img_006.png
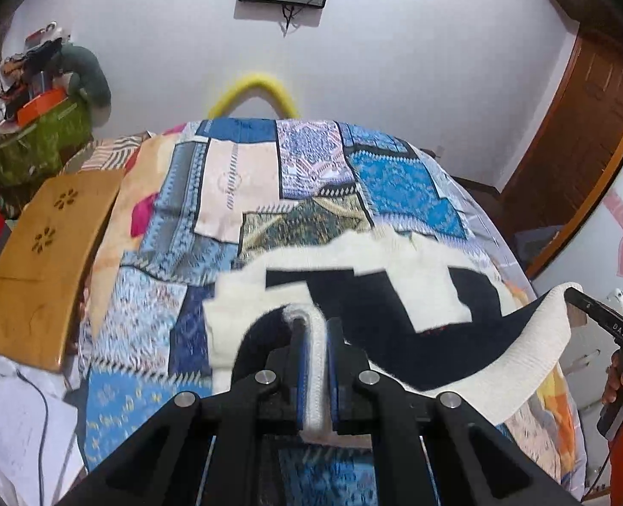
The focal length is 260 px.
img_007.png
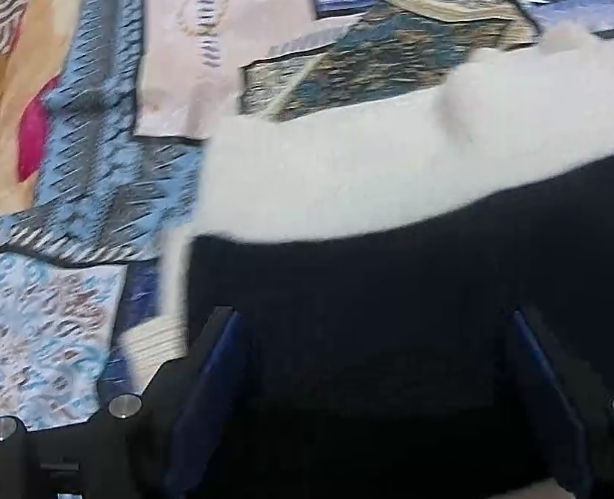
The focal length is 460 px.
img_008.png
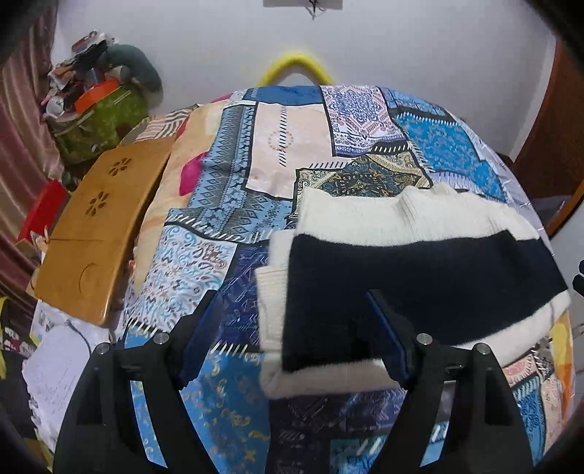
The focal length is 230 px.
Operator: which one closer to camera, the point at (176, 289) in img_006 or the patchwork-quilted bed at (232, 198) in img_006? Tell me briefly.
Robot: the point at (176, 289) in img_006
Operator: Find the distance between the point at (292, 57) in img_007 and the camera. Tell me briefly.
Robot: Estimated at 37 cm.
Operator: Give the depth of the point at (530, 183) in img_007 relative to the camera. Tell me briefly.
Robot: Roughly 15 cm.
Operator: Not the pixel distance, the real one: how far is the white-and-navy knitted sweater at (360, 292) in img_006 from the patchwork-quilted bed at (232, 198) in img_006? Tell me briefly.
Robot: Somewhere around 35 cm.
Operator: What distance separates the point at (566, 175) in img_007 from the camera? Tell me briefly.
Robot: Roughly 14 cm from the viewpoint.
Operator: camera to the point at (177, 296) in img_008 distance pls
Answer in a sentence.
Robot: Its depth is about 22 cm.
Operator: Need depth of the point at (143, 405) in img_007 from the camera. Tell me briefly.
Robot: Close to 8 cm.
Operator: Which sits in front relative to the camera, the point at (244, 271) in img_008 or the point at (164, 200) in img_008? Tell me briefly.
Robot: The point at (244, 271) in img_008, I think.
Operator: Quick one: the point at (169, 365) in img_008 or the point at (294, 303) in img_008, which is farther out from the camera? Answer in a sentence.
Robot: The point at (294, 303) in img_008 is the more distant one.
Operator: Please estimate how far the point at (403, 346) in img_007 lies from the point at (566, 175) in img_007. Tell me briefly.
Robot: 9 cm or so.
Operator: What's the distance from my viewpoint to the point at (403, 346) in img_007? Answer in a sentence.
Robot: The point at (403, 346) in img_007 sits about 13 cm away.
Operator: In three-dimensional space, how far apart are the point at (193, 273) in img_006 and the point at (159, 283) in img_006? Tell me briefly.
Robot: roughly 6 cm
